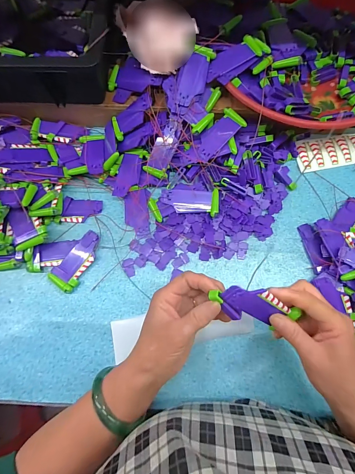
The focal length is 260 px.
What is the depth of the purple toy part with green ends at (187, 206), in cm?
40.7
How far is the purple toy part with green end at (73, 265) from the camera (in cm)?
38.9
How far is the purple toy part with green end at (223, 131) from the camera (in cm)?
40.3
